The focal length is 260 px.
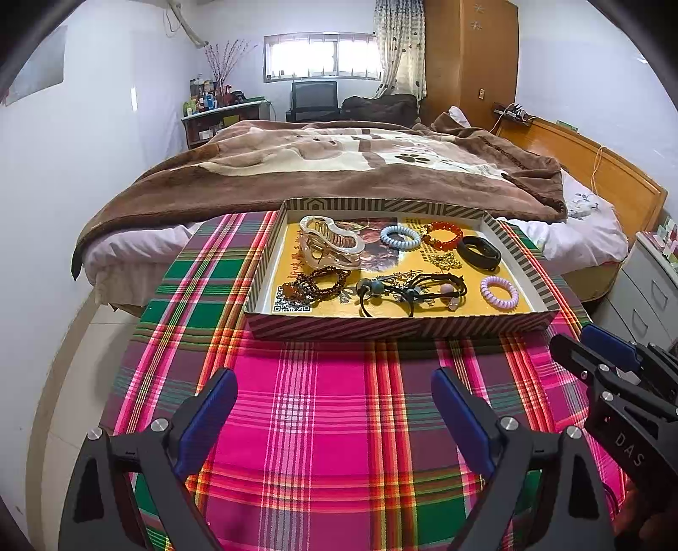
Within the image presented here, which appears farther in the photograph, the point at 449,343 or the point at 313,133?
the point at 313,133

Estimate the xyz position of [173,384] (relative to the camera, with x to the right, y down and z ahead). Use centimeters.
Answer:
(-14.4, 7.7, 18.9)

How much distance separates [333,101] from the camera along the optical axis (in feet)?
6.300

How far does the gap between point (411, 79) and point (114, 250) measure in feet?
8.735

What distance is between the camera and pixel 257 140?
84.3 centimetres

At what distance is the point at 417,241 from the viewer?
323mm

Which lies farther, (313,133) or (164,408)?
(313,133)

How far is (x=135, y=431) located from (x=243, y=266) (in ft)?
0.738

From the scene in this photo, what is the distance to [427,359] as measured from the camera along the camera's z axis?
21.4 centimetres

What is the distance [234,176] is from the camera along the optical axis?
24.60 inches

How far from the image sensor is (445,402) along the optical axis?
9.5cm

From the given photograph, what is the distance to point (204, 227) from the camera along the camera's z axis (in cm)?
38.1

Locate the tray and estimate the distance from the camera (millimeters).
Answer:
(398, 328), 212 millimeters

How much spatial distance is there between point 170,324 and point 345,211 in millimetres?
285

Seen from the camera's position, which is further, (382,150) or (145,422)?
(382,150)

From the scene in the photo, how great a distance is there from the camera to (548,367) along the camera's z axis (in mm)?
196

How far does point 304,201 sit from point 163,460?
37.0 cm

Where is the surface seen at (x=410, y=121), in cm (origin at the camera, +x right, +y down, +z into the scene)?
(66.1, -155.8, 187.2)
